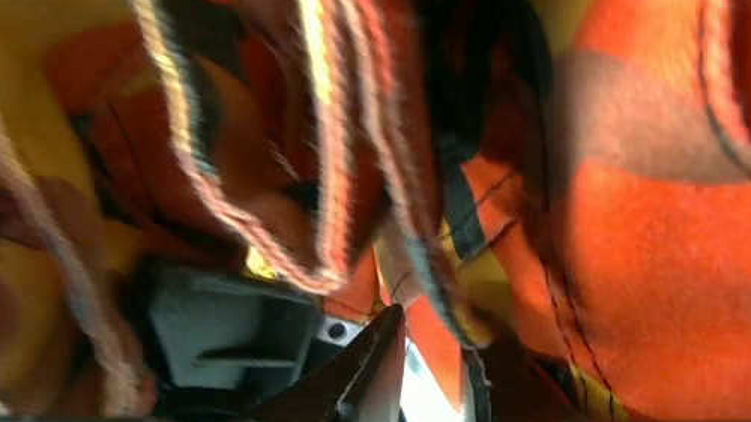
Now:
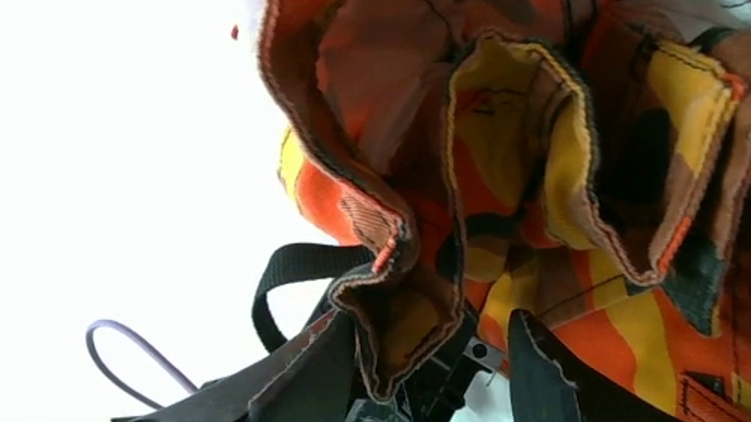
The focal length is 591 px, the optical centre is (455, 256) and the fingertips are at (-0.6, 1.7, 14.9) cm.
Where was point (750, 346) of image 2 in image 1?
[575, 330]
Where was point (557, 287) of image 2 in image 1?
[394, 259]
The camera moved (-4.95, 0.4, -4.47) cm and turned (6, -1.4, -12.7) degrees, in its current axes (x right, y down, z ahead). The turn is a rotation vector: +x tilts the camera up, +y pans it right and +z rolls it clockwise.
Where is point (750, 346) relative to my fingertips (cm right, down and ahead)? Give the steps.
Match in image 1: (575, 330)
Lens distortion: small
With the camera's turn undone = (575, 330) rotated by (-6, 1.4, 12.7) degrees = (566, 421)
Disparity in x = 566 − 750 = -184 px
Pixels from centre = 566 − 455 = 111 px
Depth = (focal length × move right − pixels from centre × move ahead) ÷ disparity = (591 × (-4.95) − 111 × (-4.47)) ÷ (-184) = (-2925.45 − (-496.17)) ÷ (-184) = -2429.28 ÷ (-184) = 13.2 cm
Right of the camera = (x − centre x) × depth ÷ focal length = (750 − 455) × 13.2 ÷ 591 = 6.6 cm
Down from the camera = (y − centre y) × depth ÷ focal length = (346 − 256) × 13.2 ÷ 591 = 2.0 cm
Offset = (right, down, depth) − fingertips = (6.6, 2.0, 13.2) − (-0.6, 1.7, 14.9) = (7.2, 0.3, -1.7) cm
Between the fingers? no
